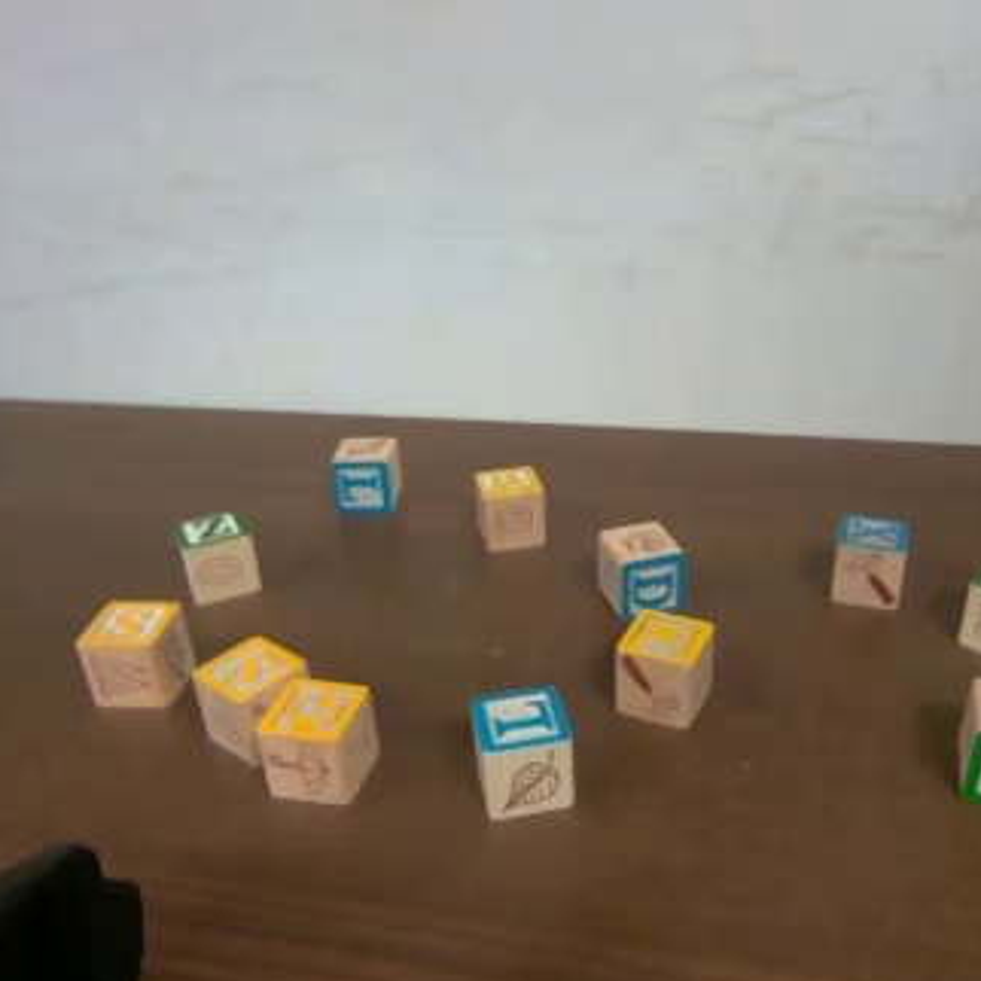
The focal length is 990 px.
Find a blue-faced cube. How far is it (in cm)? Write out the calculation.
Location: (641, 552)
Edges: (598, 579), (684, 560)
Apparent span = sqrt((684 - 598)^2 + (579 - 560)^2) = 88 px
Physical span: about 4.0 cm
Distance = focal length * physical span / apparent span = 990 * 4.0 / 88 = 45.0 cm
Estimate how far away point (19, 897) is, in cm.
7.7
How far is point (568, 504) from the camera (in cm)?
54.3
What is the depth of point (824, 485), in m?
0.560
